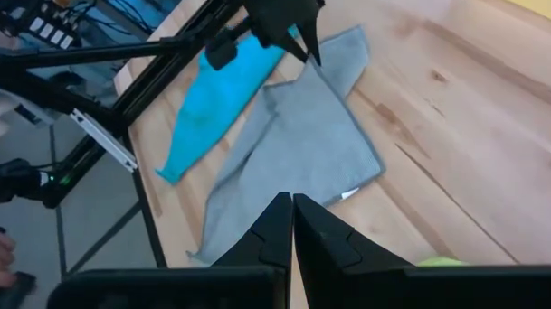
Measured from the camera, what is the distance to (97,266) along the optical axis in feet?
5.958

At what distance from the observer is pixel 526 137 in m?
0.274

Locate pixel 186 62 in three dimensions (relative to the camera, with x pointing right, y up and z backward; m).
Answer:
(-0.175, 0.181, -0.577)

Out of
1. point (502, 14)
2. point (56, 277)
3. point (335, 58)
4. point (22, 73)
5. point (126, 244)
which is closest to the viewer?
point (502, 14)

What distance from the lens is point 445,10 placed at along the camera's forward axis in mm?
349

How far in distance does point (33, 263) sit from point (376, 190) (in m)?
2.839

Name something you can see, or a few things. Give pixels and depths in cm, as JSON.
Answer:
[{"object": "grey towel", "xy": [299, 148], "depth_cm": 39.1}]

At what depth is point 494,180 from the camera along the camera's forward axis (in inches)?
10.87

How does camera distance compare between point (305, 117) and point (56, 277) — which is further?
point (56, 277)

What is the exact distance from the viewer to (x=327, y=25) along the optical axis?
0.431 m

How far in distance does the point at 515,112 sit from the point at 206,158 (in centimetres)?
39.2

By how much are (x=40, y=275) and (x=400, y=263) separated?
9.273 ft

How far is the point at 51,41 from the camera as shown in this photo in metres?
1.356

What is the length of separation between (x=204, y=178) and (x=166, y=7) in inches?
84.40

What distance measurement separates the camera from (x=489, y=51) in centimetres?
31.2

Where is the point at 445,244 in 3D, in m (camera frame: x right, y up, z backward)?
(0.161, -0.085, -0.279)

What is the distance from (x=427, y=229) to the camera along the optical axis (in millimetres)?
291

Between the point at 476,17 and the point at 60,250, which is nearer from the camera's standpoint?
the point at 476,17
